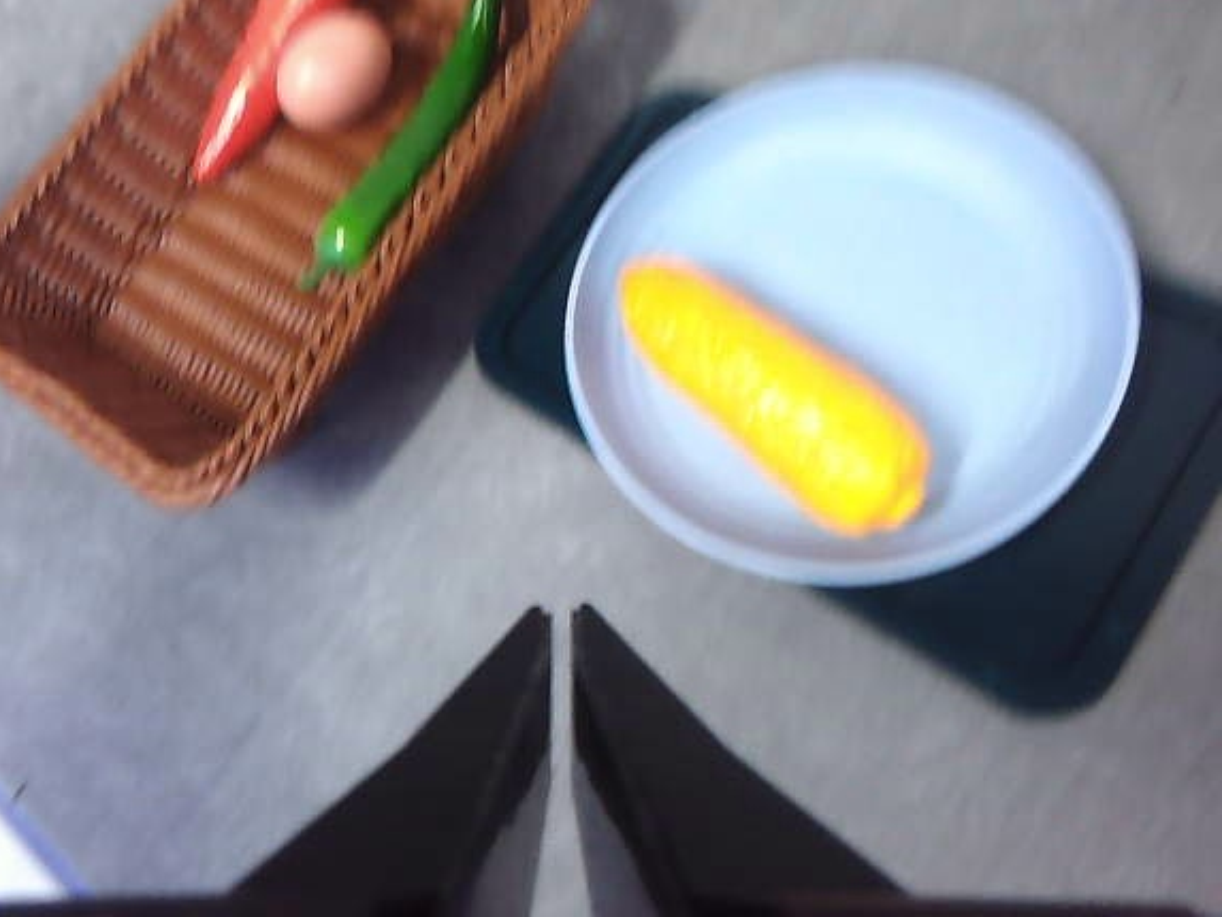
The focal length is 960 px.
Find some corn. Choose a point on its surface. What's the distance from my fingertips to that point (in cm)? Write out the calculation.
Where the fingertips would meet: at (564, 632), depth ≈ 12.3 cm
Corn: at (807, 414), depth ≈ 32.2 cm
Ahead = object depth − fingertip depth = 32.2 − 12.3 = 19.9 cm
Right of the fingertips ≈ 8.3 cm
Down from the fingertips ≈ -2.5 cm
Distance = √(ahead² + right² + down²) = √(19.9² + 8.3² + (-2.5)²) = 21.7 cm
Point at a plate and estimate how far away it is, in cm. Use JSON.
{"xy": [896, 207], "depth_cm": 38.1}
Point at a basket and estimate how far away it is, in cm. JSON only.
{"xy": [129, 299], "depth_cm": 47.3}
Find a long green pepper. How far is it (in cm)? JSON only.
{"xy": [348, 233], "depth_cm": 40.2}
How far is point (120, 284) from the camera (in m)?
0.477
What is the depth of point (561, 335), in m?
0.410
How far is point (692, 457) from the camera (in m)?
0.371
